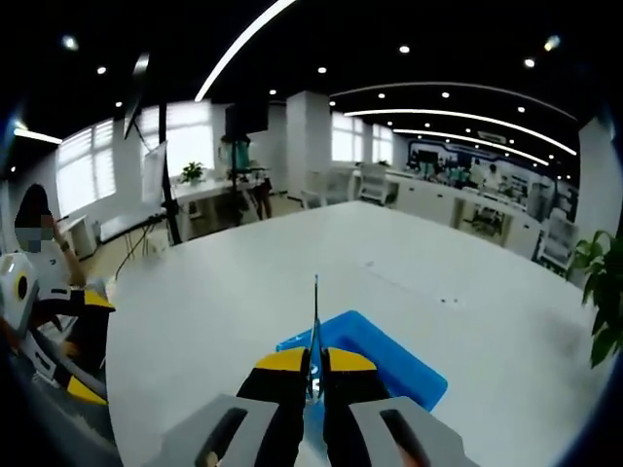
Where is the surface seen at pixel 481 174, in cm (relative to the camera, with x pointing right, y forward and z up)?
(371.1, 320.6, 168.4)

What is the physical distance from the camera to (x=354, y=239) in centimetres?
62.4

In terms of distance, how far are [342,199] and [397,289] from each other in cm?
227.7

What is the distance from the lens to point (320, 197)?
7.633 feet

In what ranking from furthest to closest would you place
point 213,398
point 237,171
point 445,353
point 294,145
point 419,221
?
point 294,145 > point 237,171 > point 419,221 > point 445,353 > point 213,398

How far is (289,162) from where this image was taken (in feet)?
13.66

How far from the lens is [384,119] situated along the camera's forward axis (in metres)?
4.91

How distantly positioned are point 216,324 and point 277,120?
16.346 ft

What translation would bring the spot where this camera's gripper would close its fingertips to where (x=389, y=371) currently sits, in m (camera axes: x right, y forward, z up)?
(0.093, 0.092, -0.092)

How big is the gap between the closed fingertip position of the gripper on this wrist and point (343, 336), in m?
0.16

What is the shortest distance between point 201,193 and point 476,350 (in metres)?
2.16

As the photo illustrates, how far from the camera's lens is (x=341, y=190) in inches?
99.18

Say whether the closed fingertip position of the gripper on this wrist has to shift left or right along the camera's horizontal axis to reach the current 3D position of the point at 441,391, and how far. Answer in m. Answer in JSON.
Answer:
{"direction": "right", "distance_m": 0.127}

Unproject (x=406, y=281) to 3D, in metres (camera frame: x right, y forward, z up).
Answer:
(0.203, 0.418, -0.069)

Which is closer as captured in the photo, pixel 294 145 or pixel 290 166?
pixel 294 145

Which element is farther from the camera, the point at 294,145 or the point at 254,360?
the point at 294,145

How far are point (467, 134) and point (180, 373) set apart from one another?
20.685ft

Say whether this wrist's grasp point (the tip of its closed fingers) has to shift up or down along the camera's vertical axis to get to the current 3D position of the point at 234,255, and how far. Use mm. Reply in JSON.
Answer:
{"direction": "up", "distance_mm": 49}

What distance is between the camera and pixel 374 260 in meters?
0.51

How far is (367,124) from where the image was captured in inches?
201.24

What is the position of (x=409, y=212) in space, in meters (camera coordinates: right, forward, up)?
(1.225, 2.415, 0.487)

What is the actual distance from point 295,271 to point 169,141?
14.123 ft

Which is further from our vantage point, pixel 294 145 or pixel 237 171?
pixel 294 145

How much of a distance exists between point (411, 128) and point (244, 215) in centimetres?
535.4

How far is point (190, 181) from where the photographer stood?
2501mm

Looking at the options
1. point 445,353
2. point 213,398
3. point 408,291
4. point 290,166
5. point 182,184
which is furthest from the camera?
point 290,166

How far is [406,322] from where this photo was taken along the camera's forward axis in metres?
0.31
